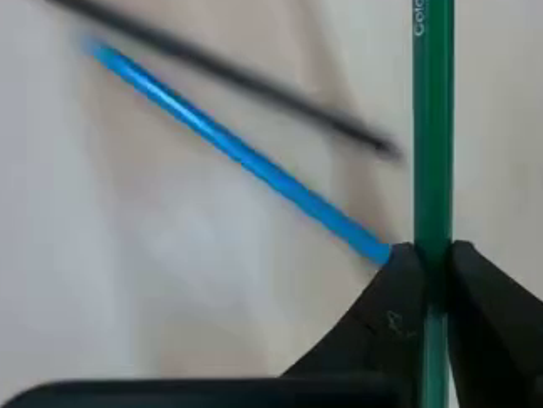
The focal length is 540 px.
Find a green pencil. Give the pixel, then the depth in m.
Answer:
(429, 69), 0.092 m

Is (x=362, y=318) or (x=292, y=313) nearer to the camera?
(x=362, y=318)

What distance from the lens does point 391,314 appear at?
0.242ft

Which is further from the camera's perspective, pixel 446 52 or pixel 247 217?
pixel 247 217

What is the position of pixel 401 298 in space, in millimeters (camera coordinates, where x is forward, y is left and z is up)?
(78, -19, -14)

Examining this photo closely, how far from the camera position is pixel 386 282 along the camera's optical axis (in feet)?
0.28

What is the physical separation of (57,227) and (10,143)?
3.8 centimetres

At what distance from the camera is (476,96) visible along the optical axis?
0.653 feet

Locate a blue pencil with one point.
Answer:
(233, 153)

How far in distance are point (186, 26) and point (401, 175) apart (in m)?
0.10

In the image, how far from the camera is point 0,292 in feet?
0.78

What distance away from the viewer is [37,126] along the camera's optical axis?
0.23 metres

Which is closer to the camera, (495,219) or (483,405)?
(483,405)

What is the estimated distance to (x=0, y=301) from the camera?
0.24 m

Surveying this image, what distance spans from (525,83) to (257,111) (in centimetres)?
10.6

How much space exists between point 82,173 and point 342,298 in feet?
0.37

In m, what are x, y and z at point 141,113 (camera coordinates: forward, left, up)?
(0.225, 0.049, 0.036)

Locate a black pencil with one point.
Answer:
(200, 61)

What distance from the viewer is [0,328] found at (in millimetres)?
236

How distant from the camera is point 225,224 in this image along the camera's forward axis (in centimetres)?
21.9
